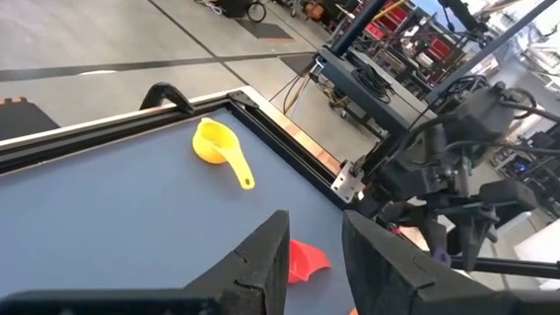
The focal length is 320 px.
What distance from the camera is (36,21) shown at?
6.792 ft

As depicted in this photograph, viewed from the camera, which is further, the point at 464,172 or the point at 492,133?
the point at 464,172

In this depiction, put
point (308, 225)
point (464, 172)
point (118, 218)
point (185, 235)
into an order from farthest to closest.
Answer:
point (308, 225) → point (464, 172) → point (185, 235) → point (118, 218)

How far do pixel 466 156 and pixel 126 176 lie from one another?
0.461m

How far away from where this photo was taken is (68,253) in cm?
30.9

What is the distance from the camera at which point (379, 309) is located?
73 mm

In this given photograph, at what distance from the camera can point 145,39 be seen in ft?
8.832

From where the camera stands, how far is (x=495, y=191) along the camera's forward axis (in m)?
0.377

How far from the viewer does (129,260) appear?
33.7 cm

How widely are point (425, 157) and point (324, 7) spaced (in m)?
5.515

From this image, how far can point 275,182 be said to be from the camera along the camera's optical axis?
1.948 ft

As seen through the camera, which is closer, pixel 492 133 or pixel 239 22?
pixel 492 133

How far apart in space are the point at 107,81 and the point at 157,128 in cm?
179.0

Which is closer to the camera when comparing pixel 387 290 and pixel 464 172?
pixel 387 290

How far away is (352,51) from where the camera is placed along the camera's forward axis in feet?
3.666

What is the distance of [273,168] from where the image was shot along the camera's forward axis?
0.624 meters

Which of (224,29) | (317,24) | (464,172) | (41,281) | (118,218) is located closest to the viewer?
(41,281)

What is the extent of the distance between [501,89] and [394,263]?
437mm

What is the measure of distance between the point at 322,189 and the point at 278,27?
5146 mm

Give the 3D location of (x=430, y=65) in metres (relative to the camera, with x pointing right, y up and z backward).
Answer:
(1.855, 1.129, -3.911)

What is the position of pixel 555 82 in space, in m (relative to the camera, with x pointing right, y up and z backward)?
(3.383, 0.919, -3.827)

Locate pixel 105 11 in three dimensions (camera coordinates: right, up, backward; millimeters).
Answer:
(-1423, 1193, -2668)

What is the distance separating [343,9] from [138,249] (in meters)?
5.601
